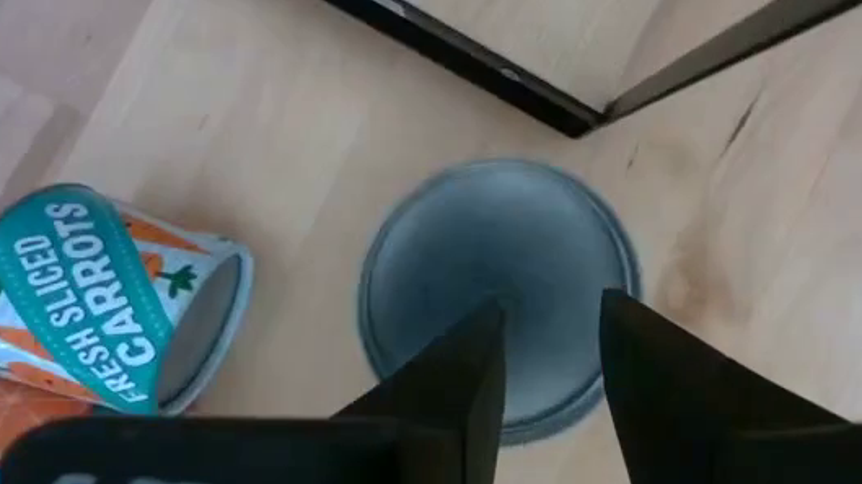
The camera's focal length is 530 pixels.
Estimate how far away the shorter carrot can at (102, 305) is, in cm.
15.7
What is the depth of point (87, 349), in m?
0.149
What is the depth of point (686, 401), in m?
0.065
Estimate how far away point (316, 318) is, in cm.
22.3
